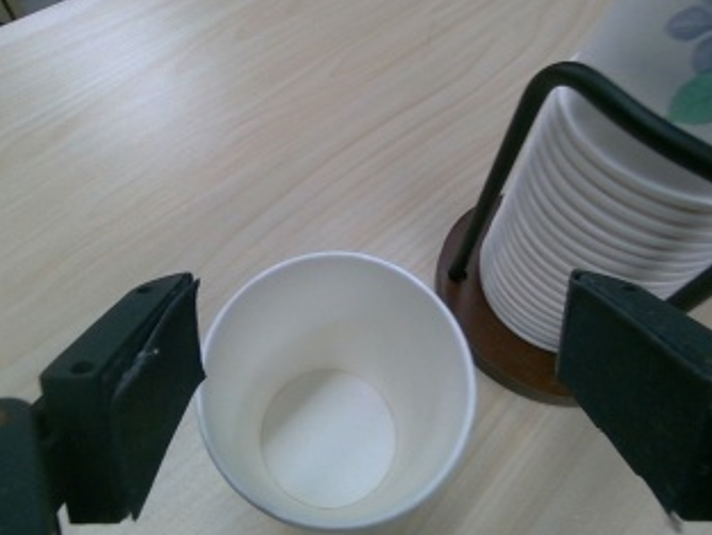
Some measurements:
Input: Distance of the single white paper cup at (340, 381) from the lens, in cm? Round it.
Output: 21
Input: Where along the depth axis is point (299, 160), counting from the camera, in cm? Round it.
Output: 27
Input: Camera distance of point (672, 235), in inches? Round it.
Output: 5
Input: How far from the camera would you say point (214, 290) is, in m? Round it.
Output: 0.23
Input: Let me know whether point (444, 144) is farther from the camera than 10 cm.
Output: yes
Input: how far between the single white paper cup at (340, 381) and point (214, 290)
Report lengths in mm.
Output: 72
